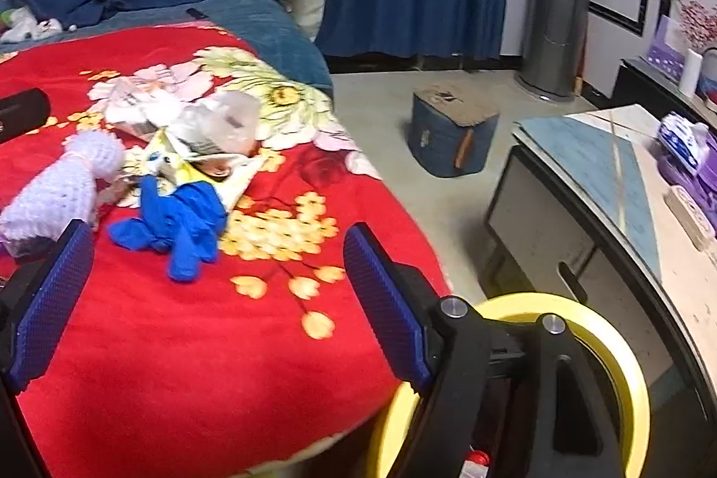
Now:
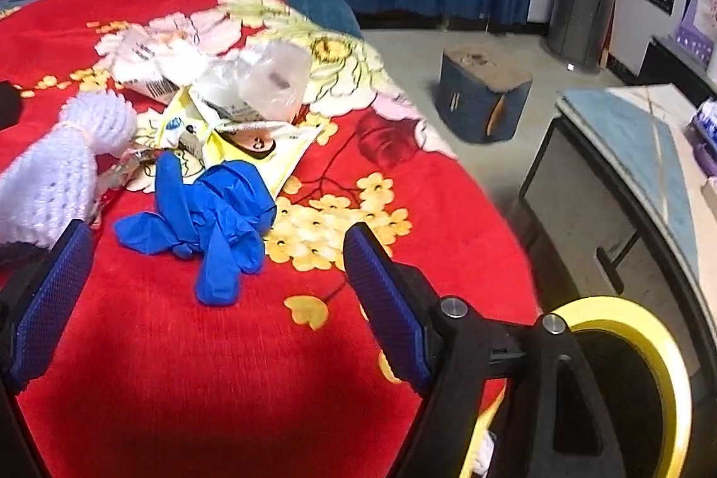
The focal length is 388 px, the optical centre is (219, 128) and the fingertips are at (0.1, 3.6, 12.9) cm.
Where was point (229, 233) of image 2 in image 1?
[192, 231]
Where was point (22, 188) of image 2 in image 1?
[41, 197]
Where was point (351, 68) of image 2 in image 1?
[300, 111]
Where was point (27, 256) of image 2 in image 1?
[39, 252]
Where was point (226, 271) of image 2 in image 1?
[189, 255]
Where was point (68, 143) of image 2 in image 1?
[73, 167]
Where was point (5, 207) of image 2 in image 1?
[28, 210]
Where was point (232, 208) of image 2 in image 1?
[195, 213]
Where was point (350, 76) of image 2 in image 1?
[299, 117]
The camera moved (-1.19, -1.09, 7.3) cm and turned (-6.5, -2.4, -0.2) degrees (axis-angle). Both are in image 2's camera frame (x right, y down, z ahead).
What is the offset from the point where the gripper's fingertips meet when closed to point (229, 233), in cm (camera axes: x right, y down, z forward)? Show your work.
In image 1: (192, 231)
Lens distortion: small
With the camera's turn undone = (192, 231) rotated by (6.5, 2.4, 0.2) degrees = (208, 185)
Shift in y = 185 - 233 = -48 px
Pixels from centre = 185 - 128 = 57 px
Depth = (focal length * move down - pixels from centre * move ahead) / shift = (388 * (-1.09) - 57 * 7.3) / (-48) = (-422.92 - 416.1) / (-48) = -839.02 / (-48) = 17.5 cm
Right of the camera ~ 0.5 cm
Down from the camera ~ 4.9 cm
From the fingertips = (right, down, depth) - fingertips = (0.5, 4.9, 17.5) - (0.1, 3.6, 12.9) = (0.4, 1.3, 4.6) cm
Between the fingers? no
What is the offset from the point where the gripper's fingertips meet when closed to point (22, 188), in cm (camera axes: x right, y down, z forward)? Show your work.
In image 1: (41, 197)
Lens distortion: large, but it mostly cancels out here
With the camera's turn undone = (41, 197) rotated by (6.5, 2.4, 0.2) degrees = (62, 151)
Shift in x = 62 - 22 = 40 px
Pixels from centre = 62 - 219 = -157 px
Depth = (focal length * move right - pixels from centre * move ahead) / shift = (388 * (-1.19) - (-157) * 7.3) / 40 = (-461.72 - (-1146.1)) / 40 = 684.38 / 40 = 17.1 cm
Right of the camera ~ -9.6 cm
Down from the camera ~ 3.0 cm
From the fingertips = (right, down, depth) - fingertips = (-9.6, 3.0, 17.1) - (0.1, 3.6, 12.9) = (-9.7, -0.6, 4.2) cm
Between the fingers? no
